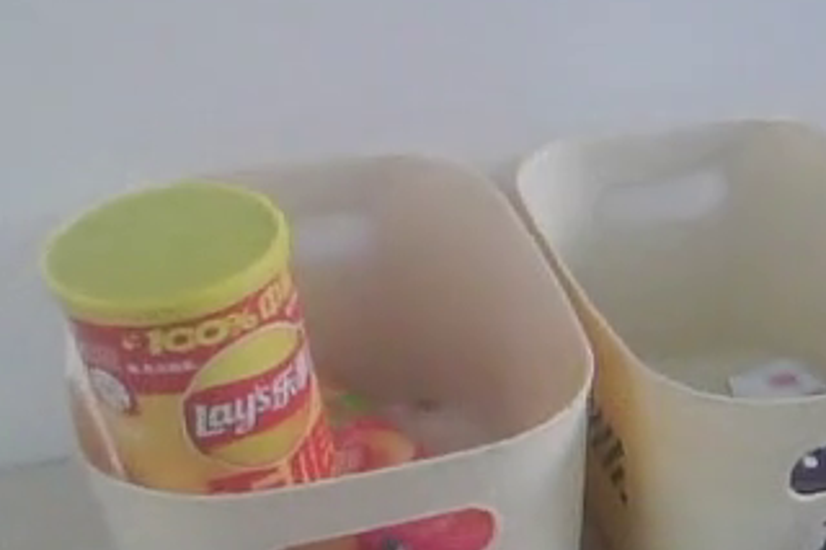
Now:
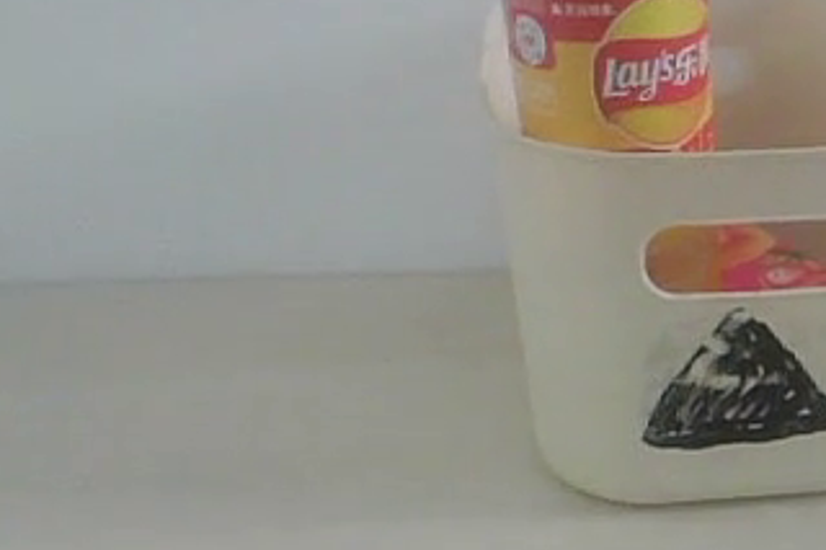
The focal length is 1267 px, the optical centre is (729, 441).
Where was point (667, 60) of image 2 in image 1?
[261, 392]
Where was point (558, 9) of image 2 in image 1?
[136, 368]
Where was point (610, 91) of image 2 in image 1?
[204, 431]
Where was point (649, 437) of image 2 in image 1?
out of view
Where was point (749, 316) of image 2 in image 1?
out of view
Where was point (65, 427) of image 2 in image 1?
out of view
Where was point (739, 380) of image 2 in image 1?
out of view
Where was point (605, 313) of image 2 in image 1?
out of view
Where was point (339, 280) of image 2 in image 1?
out of view
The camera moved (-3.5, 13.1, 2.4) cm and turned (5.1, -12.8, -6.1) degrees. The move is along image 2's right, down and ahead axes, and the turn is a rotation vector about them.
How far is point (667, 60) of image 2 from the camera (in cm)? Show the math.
Same point in image 1: (261, 392)
Lens distortion: small
With the camera's turn undone = (261, 392) rotated by (-5.1, 12.8, 6.1) degrees = (564, 472)
Disparity in y = 472 - 60 = 412 px
Pixels from centre = 472 - 441 = 31 px
Depth = (focal length × move down - pixels from centre × move ahead) / disparity = (1267 × 13.1 - 31 × 2.4) / 412 = (16597.7 - 74.4) / 412 = 16523.3 / 412 = 40.1 cm
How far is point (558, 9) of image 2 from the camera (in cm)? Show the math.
Same point in image 1: (136, 368)
Lens distortion: small
With the camera's turn undone = (136, 368) rotated by (-5.1, 12.8, 6.1) degrees = (458, 439)
Disparity in y = 439 - 9 = 430 px
Pixels from centre = 439 - 441 = -2 px
Depth = (focal length × move down - pixels from centre × move ahead) / disparity = (1267 × 13.1 - (-2) × 2.4) / 430 = (16597.7 - (-4.8)) / 430 = 16602.5 / 430 = 38.6 cm
